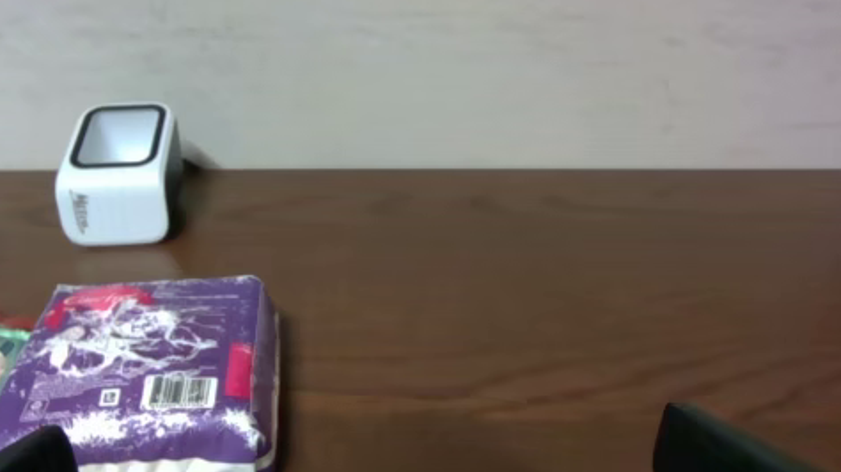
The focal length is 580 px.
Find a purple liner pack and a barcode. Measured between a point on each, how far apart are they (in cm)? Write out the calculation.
Purple liner pack: at (146, 369), depth ≈ 26.4 cm
Barcode: at (172, 393), depth ≈ 25.4 cm
Gap across the image ≈ 1.7 cm
Depth gap = 26.4 − 25.4 = 1.0 cm
Total distance = √(gap across the image² + depth gap²) = √(1.7² + 1.0²) = 2.0 cm
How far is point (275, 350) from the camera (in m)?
0.325
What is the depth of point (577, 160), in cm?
59.7
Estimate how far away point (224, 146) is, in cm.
60.5
